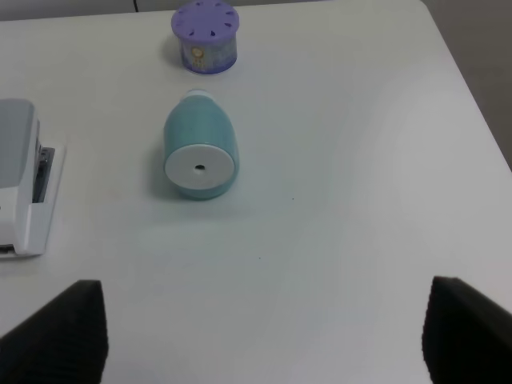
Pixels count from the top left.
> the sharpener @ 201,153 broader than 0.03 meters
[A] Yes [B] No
[A] Yes
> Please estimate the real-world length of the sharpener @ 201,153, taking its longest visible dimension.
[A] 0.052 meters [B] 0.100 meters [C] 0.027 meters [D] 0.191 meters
[B] 0.100 meters
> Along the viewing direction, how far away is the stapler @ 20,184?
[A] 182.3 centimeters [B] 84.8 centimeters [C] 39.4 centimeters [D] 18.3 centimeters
[C] 39.4 centimeters
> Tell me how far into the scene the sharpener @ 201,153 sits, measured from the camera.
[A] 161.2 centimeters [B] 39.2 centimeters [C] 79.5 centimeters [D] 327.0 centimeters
[B] 39.2 centimeters
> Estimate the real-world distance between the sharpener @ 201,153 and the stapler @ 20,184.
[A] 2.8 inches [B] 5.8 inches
[B] 5.8 inches
